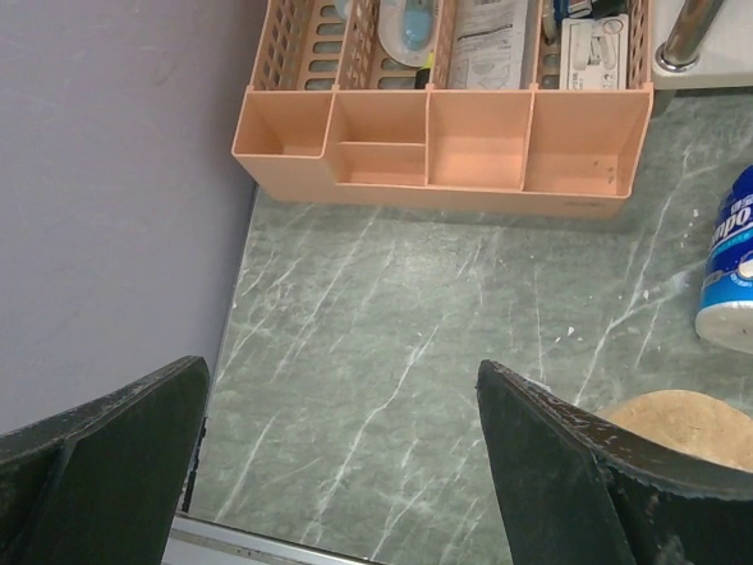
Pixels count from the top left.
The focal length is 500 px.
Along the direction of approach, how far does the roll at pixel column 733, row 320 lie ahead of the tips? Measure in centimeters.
12.7 centimeters
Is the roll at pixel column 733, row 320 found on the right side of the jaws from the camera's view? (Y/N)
Y
